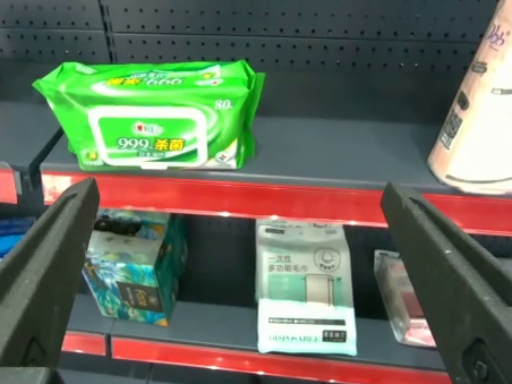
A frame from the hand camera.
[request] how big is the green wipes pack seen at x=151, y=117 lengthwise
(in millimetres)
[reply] 193
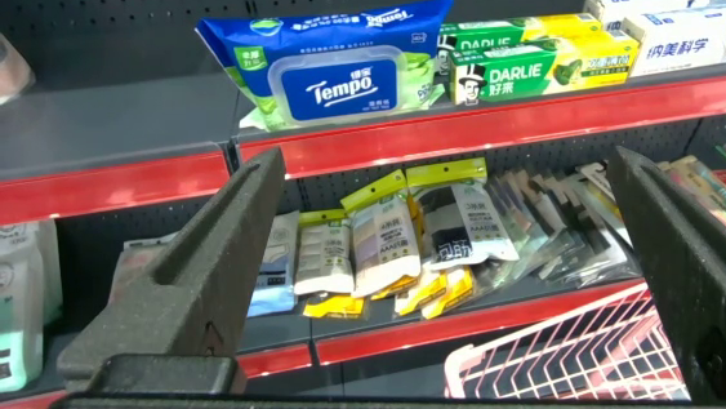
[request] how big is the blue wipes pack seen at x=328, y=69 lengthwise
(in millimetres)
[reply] 182
